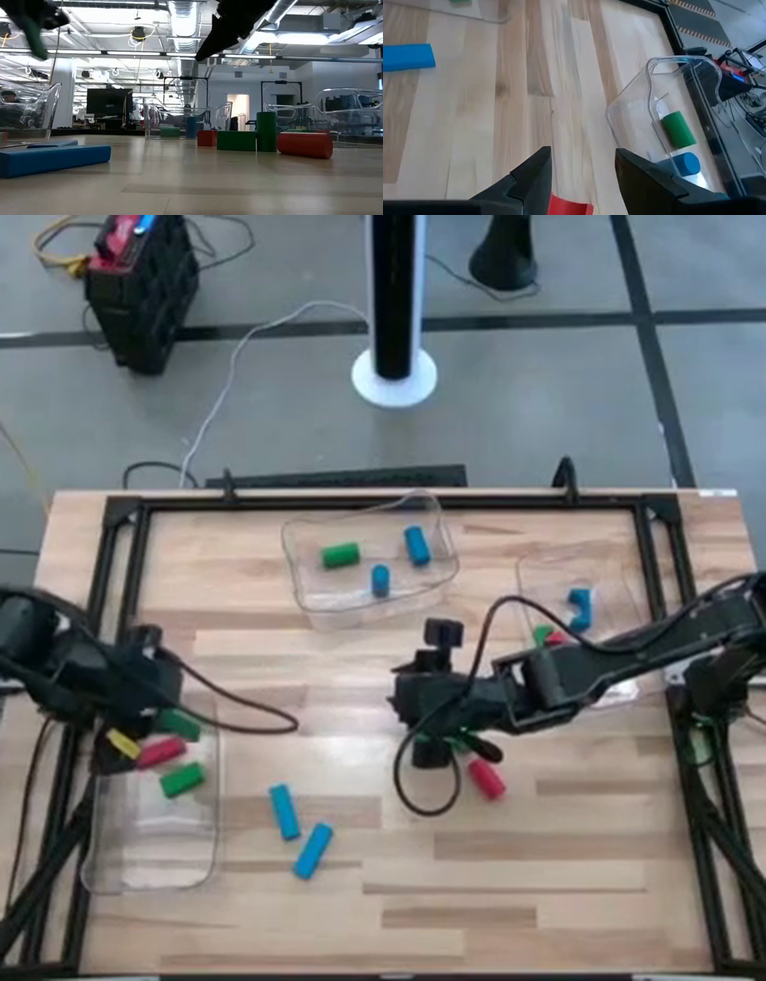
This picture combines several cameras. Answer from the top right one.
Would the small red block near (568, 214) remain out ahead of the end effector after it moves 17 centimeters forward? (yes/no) no
